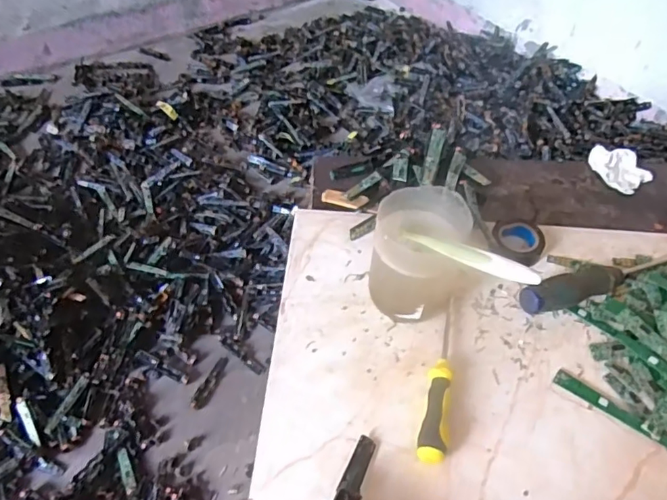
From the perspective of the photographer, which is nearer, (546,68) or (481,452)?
(481,452)

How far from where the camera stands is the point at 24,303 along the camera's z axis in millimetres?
833

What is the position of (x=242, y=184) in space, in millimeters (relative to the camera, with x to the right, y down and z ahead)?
(-205, -149, 1187)

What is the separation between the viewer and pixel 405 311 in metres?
0.444

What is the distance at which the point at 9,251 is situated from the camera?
89.2 cm

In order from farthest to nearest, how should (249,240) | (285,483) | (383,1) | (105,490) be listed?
(383,1) > (249,240) > (105,490) > (285,483)

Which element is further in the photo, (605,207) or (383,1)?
(383,1)

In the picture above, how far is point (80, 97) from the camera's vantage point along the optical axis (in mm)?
1338

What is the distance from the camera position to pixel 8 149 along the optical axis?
120.9cm

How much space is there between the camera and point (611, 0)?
3.974ft

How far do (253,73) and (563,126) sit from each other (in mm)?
822

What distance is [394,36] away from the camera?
1.524 meters

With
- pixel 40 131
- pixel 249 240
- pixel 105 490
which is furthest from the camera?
pixel 40 131

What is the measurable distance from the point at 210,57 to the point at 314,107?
0.380 meters

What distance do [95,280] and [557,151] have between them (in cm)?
104.5

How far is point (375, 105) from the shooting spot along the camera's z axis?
4.556 ft

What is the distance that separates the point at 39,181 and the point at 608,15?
1.351m

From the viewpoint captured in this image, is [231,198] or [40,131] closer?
[231,198]

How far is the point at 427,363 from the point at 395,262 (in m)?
0.096

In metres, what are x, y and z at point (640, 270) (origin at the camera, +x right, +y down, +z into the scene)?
(0.294, 0.020, 0.504)

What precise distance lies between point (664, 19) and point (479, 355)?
1.085m

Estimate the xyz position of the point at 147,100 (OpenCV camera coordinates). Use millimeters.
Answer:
(-464, -374, 1313)

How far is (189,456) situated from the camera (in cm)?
81.5
